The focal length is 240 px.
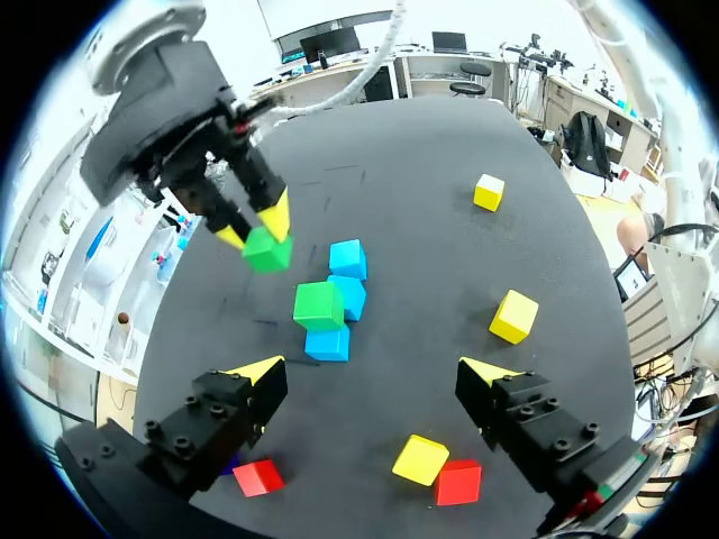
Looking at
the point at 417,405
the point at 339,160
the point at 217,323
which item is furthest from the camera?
the point at 339,160

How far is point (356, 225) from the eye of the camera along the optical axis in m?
0.285

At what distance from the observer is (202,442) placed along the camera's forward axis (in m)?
0.037

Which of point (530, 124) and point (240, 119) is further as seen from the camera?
point (530, 124)

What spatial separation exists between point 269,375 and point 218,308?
235mm

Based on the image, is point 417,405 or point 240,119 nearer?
point 240,119

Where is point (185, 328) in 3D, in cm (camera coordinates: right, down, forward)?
(-26.1, 7.6, 25.4)

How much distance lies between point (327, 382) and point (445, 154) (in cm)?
36.4

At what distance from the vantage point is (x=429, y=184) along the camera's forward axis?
0.302 metres

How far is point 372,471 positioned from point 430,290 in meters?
0.174

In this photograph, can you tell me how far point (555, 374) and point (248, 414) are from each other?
0.756ft

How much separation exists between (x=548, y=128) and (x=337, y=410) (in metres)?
2.265

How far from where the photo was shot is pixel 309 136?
0.480 metres

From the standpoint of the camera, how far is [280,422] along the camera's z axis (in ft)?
0.580

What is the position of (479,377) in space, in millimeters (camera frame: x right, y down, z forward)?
(44, 42, 81)

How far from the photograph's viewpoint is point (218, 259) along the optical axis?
309 millimetres

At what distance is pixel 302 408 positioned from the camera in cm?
18.3

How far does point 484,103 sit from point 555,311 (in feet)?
1.899

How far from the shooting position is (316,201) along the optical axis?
32.8 centimetres

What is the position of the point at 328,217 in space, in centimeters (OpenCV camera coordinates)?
(-5.5, -7.6, 30.3)

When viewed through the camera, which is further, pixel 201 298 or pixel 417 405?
pixel 201 298

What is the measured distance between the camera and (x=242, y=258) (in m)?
0.298

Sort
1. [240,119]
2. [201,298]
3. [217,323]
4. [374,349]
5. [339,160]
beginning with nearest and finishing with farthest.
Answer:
[240,119], [374,349], [217,323], [201,298], [339,160]
